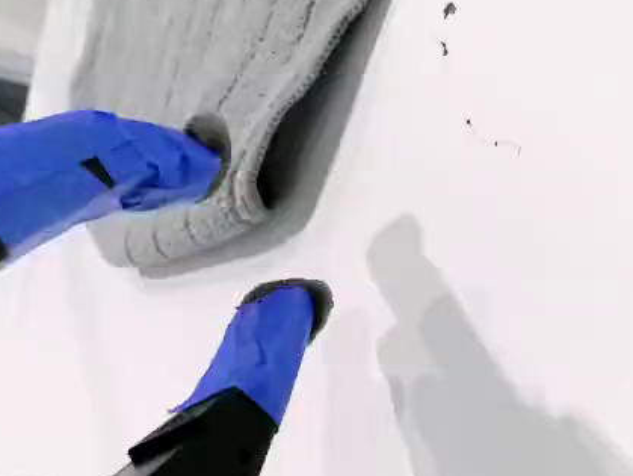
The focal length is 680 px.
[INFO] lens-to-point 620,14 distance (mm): 112
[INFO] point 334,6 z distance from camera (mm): 176
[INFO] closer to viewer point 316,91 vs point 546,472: point 546,472
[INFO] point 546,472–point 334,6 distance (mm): 123
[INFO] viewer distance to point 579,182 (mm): 114
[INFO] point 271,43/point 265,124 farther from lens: point 271,43
